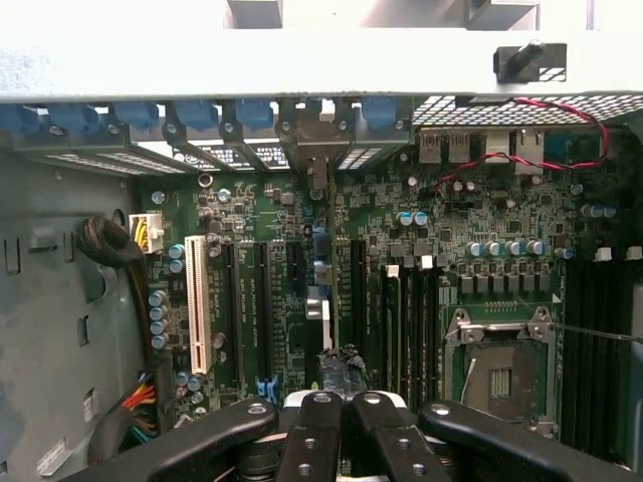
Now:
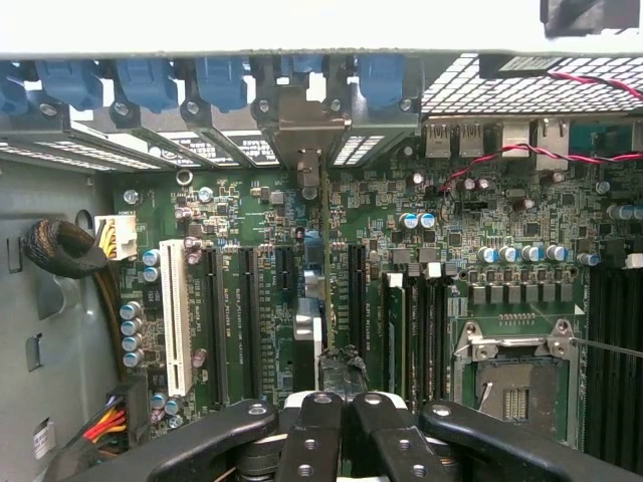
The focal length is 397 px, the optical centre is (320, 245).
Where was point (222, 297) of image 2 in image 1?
[239, 287]
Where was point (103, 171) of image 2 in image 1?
[135, 175]
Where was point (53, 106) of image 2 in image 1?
[118, 126]
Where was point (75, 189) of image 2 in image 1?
[112, 191]
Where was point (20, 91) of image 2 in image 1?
[94, 115]
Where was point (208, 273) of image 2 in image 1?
[227, 265]
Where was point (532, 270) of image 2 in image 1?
[515, 263]
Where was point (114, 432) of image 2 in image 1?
[145, 404]
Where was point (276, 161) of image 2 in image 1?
[287, 166]
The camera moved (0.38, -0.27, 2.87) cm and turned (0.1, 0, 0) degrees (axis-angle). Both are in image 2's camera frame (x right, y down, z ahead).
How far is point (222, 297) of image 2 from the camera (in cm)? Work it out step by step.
Match in image 1: (239, 287)
Lens distortion: small
With the camera's turn undone = (239, 287) rotated by (-0.1, 0, 0) degrees = (239, 288)
Shift in x = 239 − 222 = 17 px
Pixels from centre = 239 − 320 = -81 px
Depth = (focal length × move right − pixels from centre × move ahead) ÷ shift = (397 × 0.38 − (-81) × 2.87) ÷ 17 = (150.86 − (-232.47)) ÷ 17 = 383.33 ÷ 17 = 22.5 cm
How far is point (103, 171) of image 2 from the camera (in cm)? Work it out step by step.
Match in image 1: (135, 175)
Lens distortion: small
With the camera's turn undone = (135, 175) rotated by (-0.1, 0, 0) degrees = (135, 176)
Shift in x = 135 − 103 = 32 px
Pixels from centre = 135 − 320 = -185 px
Depth = (focal length × move right − pixels from centre × move ahead) ÷ shift = (397 × 0.38 − (-185) × 2.87) ÷ 32 = (150.86 − (-530.95)) ÷ 32 = 681.81 ÷ 32 = 21.3 cm
